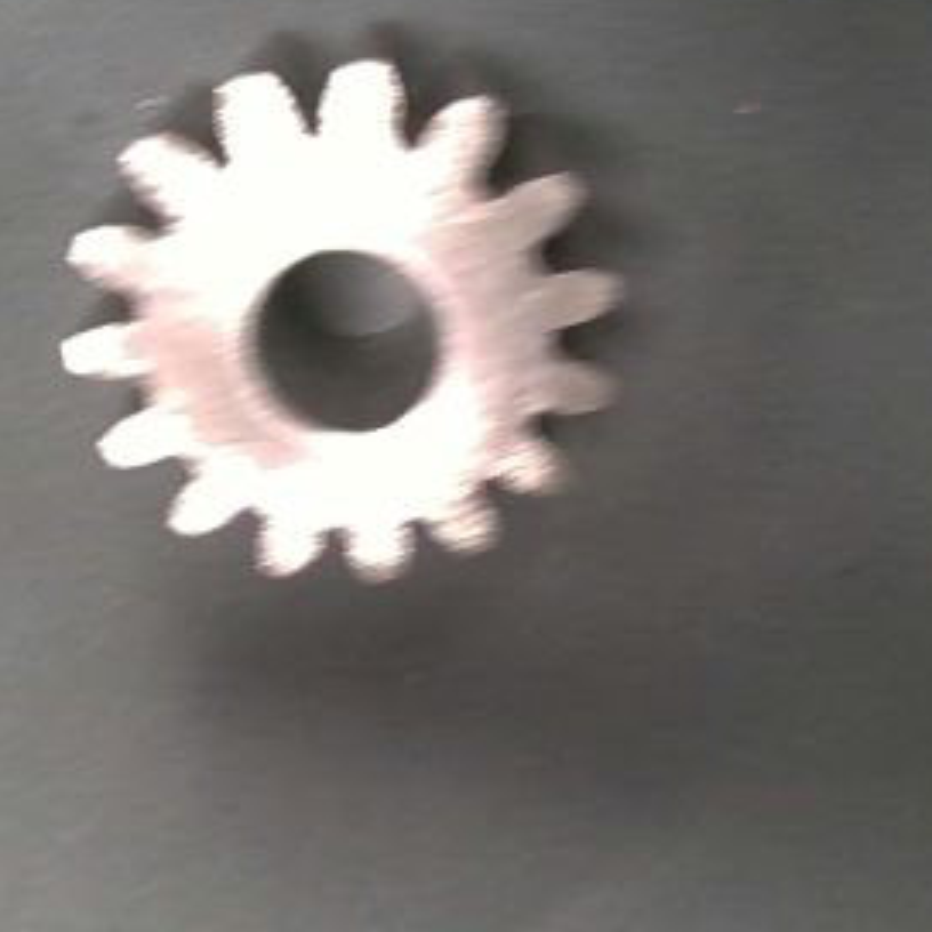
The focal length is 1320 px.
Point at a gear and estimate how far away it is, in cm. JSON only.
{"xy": [299, 190], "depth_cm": 9.8}
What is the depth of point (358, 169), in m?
0.098
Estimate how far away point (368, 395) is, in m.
0.112
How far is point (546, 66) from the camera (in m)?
0.118
